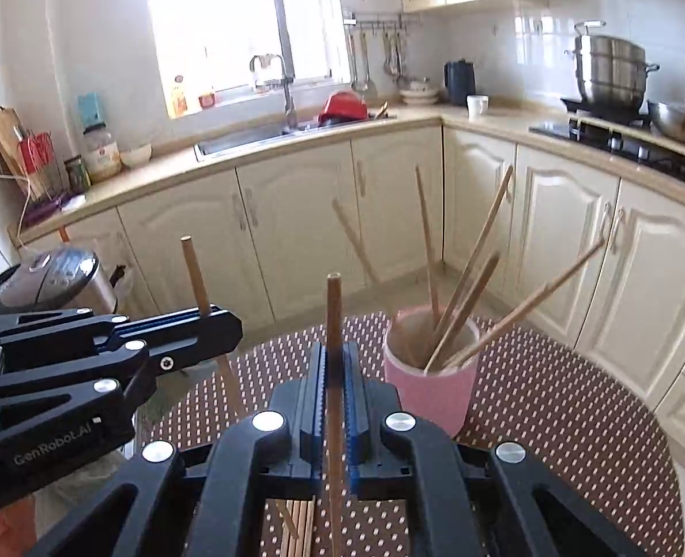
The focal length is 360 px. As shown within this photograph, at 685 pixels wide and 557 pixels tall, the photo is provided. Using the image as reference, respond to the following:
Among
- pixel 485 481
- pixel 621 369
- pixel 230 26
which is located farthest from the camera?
pixel 230 26

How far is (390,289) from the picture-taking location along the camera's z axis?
1.638 meters

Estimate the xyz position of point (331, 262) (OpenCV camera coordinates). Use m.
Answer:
(-0.045, -0.065, 1.431)

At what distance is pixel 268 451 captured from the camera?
7.0cm

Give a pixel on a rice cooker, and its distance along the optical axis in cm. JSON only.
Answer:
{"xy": [49, 277], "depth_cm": 53.8}

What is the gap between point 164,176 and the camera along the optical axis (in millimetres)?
1005

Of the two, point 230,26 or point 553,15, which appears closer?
point 553,15

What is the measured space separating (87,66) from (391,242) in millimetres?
1595

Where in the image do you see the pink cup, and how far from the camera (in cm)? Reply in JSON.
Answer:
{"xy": [432, 381], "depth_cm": 24.9}

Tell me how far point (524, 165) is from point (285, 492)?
1.235 m

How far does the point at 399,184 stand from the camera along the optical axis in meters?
1.400

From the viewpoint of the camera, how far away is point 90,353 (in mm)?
115

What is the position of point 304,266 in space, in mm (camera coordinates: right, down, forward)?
(-149, -45, 1385)

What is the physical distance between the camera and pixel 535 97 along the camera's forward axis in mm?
1417

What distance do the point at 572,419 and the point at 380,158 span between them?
3.885 feet

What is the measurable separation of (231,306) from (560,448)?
1237 mm

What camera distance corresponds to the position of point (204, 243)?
1164mm

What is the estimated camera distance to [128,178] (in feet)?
3.669

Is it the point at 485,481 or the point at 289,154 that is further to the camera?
the point at 289,154
